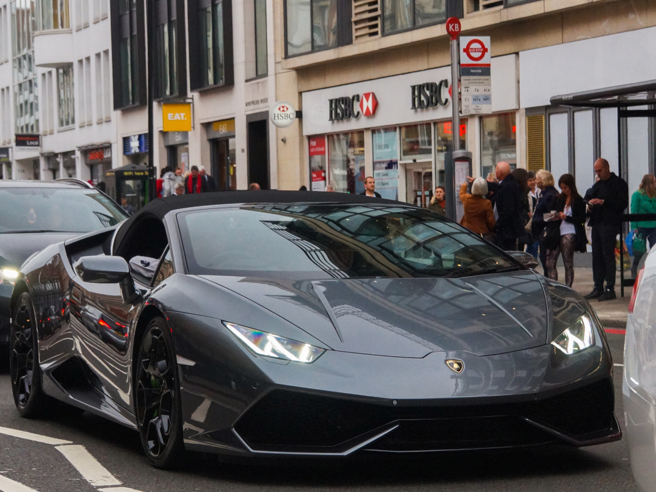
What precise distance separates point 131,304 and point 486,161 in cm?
2037

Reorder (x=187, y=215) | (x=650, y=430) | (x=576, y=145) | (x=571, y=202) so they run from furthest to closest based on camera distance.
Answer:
(x=576, y=145) → (x=571, y=202) → (x=187, y=215) → (x=650, y=430)

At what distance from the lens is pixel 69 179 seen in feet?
41.4

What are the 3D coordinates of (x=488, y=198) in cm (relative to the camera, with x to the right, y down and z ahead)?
(239, -71, 1880)

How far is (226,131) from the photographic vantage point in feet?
128

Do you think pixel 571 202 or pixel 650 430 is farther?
pixel 571 202

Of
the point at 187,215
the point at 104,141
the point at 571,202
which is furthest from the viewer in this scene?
the point at 104,141

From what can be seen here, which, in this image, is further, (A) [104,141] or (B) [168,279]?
(A) [104,141]

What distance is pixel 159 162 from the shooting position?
145 feet

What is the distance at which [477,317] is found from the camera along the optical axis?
560 cm

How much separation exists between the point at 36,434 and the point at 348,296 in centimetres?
243

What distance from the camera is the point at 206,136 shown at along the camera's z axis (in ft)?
134

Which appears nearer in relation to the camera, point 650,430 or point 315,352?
point 650,430

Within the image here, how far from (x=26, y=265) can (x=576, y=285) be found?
11.7m

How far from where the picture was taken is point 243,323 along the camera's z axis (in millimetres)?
5486

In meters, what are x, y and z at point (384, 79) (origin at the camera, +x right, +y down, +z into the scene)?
(1.31, -3.90, 29.49)

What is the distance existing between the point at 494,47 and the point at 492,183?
25.1 feet

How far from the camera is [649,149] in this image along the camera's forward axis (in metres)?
18.3

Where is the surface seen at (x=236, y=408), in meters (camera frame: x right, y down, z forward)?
(-0.38, 0.68, 5.29)

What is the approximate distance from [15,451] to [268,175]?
30.3 m

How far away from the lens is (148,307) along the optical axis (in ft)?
20.0

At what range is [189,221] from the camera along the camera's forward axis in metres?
6.67

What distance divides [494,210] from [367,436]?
13602mm
